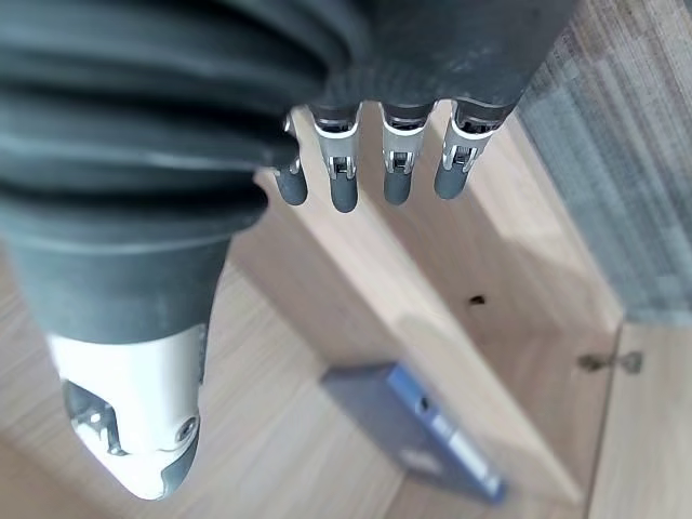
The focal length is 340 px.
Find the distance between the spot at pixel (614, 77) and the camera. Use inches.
roughly 20.1 inches
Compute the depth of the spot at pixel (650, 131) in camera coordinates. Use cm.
roughly 52.4 centimetres
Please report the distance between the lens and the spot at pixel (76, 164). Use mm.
roughly 42 millimetres
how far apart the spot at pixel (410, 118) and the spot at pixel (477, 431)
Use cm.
roughly 51.9 centimetres
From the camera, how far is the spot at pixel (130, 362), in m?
roughly 0.075 metres
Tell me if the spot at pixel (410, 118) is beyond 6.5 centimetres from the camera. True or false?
true
